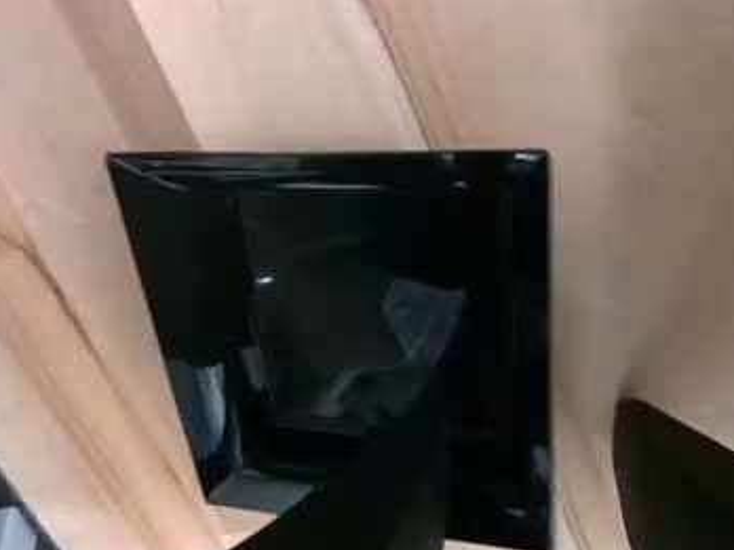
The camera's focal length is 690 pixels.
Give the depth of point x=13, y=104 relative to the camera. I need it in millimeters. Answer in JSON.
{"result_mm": 124}
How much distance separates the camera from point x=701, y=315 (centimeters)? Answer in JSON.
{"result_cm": 9.0}
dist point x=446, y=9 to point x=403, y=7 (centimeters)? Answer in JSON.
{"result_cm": 0.6}
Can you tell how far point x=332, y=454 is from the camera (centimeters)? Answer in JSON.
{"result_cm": 11.8}
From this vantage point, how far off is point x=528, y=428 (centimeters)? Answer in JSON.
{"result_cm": 10.5}
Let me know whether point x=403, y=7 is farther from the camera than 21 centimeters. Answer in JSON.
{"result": false}
